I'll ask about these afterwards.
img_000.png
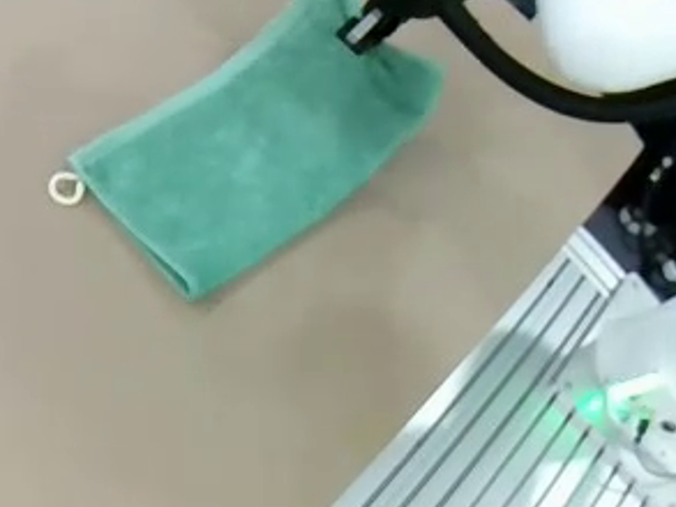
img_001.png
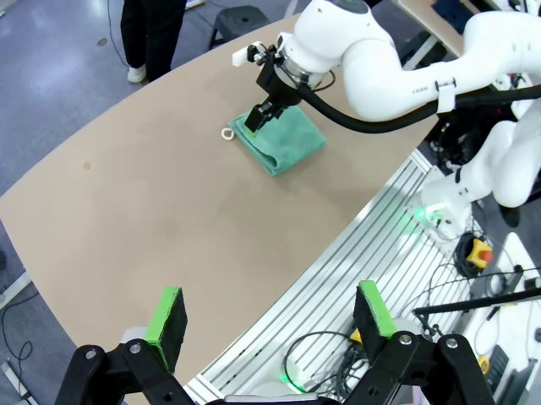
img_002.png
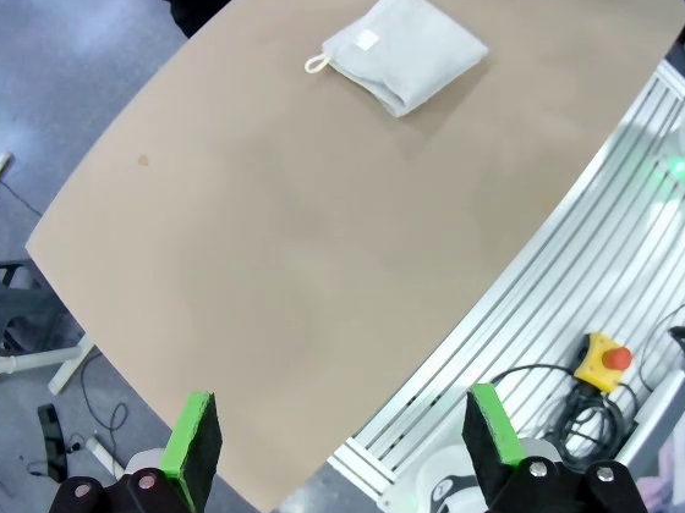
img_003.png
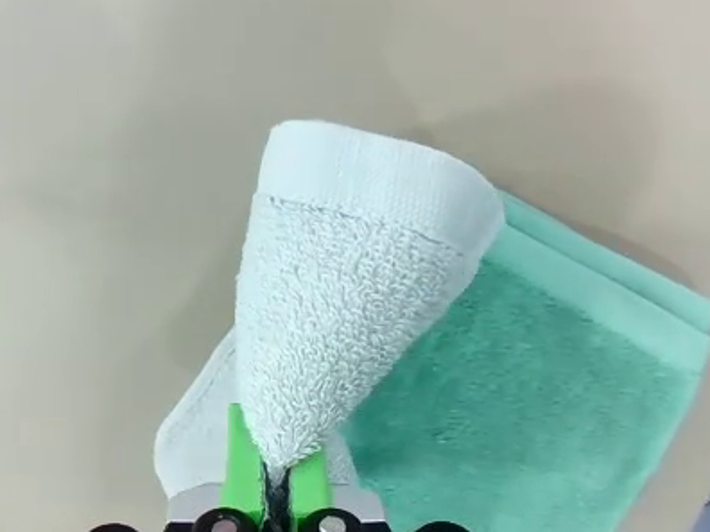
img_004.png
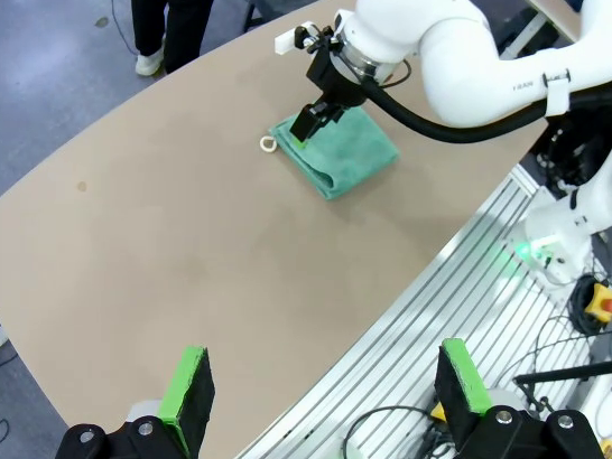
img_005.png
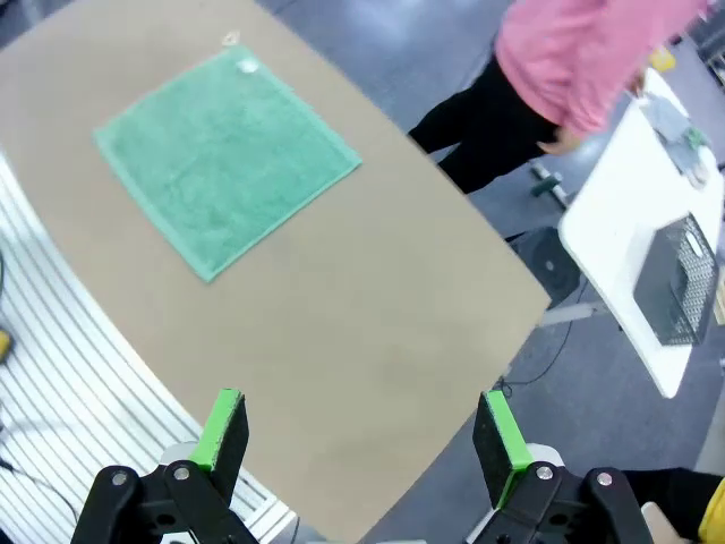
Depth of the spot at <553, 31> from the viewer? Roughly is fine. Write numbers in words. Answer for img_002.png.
fifty-nine centimetres
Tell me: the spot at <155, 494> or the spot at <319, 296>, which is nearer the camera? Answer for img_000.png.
the spot at <155, 494>
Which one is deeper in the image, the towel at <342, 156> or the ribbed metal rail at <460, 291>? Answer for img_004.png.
the ribbed metal rail
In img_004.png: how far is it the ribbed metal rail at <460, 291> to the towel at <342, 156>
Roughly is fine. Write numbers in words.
forty centimetres
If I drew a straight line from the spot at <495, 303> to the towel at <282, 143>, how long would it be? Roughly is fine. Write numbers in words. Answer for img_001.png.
sixty-one centimetres
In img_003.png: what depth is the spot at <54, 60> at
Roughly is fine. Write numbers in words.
thirty-nine centimetres
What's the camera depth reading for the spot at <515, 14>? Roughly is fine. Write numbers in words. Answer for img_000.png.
one hundred six centimetres
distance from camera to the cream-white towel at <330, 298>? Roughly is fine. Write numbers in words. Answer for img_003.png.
thirteen centimetres
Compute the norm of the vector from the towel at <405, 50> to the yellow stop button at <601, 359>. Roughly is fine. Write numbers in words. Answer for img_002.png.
fifty-seven centimetres
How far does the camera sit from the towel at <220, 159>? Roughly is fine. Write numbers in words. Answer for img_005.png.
sixty-two centimetres
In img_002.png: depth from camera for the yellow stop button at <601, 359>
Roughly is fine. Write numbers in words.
sixty-two centimetres
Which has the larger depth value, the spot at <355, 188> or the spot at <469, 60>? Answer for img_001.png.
the spot at <355, 188>
